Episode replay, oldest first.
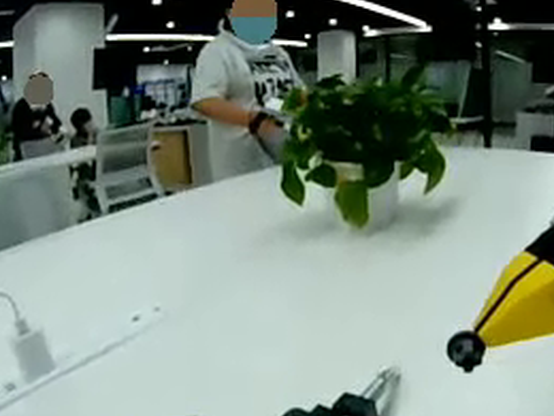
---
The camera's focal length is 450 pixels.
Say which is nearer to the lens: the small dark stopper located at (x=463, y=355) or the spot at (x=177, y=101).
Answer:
small dark stopper located at (x=463, y=355)
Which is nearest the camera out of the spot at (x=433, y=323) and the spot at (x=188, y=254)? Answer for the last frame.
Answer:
spot at (x=433, y=323)
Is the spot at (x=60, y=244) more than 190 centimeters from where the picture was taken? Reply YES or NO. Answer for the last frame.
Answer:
NO.
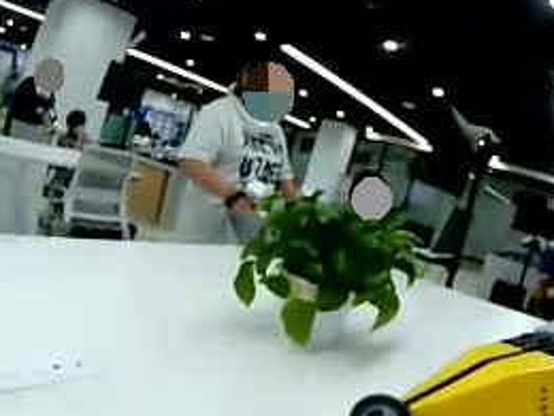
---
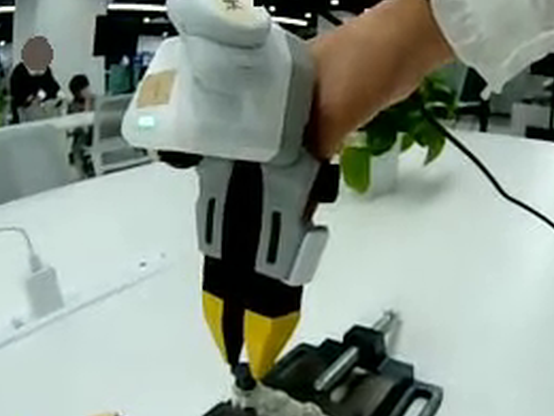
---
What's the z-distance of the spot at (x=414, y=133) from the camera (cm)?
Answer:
82.0
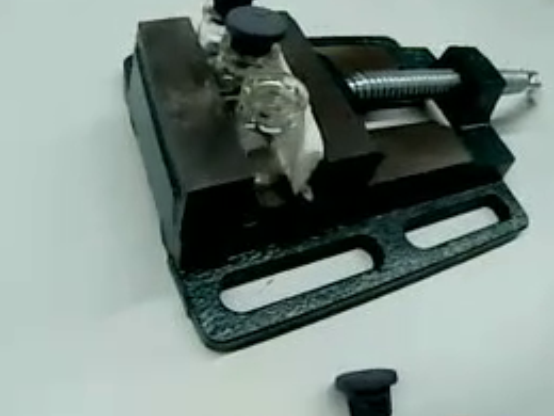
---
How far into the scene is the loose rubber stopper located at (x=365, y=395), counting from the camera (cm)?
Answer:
12.4
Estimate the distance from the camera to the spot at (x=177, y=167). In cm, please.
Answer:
11.7
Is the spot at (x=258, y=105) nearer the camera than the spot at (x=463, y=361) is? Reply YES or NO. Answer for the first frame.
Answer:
NO.
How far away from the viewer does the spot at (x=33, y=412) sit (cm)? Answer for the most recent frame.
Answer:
10.9
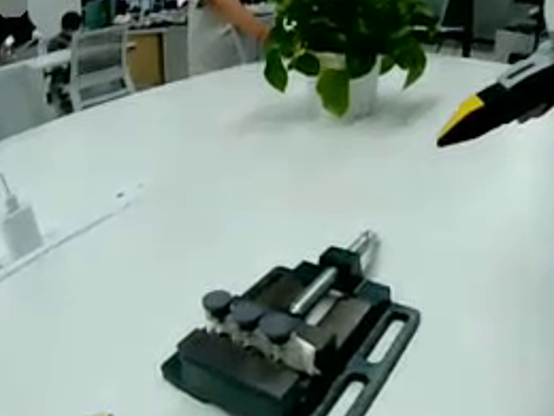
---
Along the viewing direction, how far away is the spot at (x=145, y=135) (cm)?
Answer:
82.9
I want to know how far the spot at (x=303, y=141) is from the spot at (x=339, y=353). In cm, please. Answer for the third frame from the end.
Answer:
19.3
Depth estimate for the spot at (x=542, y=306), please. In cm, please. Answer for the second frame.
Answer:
374.0
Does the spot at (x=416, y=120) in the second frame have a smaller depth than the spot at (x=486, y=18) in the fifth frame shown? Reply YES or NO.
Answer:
NO.
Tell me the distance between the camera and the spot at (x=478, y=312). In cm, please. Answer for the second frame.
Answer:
148.9
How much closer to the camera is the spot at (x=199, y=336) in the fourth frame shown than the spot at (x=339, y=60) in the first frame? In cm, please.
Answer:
556.9
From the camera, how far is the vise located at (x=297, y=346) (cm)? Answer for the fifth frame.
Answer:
25.3
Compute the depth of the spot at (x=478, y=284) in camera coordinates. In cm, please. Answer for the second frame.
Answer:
408.5
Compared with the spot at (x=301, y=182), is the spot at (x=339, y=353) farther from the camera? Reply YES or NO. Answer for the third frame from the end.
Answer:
YES.
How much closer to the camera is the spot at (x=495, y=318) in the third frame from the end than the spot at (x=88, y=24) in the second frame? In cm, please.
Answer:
497.3
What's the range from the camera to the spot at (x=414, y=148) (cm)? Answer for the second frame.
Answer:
538.8
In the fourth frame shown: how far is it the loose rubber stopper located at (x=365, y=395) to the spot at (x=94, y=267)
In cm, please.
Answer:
9.5
